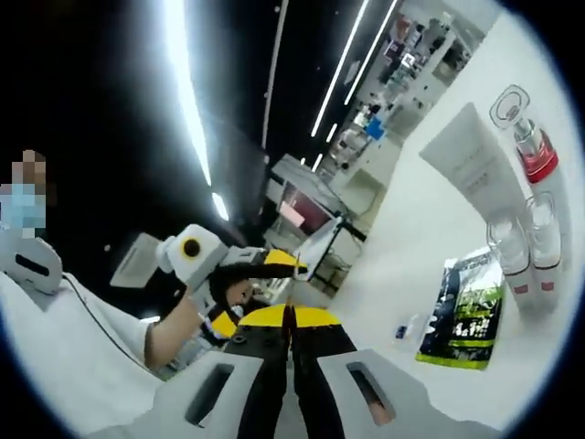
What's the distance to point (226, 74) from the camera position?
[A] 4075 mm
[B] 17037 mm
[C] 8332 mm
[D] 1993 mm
D
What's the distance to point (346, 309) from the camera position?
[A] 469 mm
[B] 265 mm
A
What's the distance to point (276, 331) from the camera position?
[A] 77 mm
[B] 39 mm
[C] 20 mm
A
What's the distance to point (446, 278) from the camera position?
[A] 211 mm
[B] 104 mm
A
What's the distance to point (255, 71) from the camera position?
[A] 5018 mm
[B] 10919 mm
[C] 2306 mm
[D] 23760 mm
C
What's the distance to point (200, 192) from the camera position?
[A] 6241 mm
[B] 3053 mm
B
